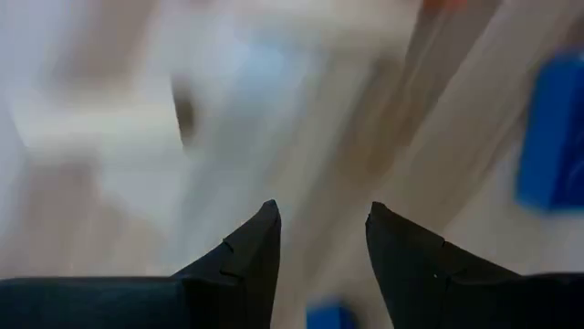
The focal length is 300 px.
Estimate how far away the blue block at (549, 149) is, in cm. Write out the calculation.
Real size ~ 6.4 cm
Opposite edges: (549, 60), (549, 210)
Size in the image = 210 - 60 = 150 px
Depth = focal length * real size / size in the image = 300 * 6.4 / 150 = 12.8 cm
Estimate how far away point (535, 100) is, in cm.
12.9
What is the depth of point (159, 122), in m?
0.14
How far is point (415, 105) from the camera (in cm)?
13.4
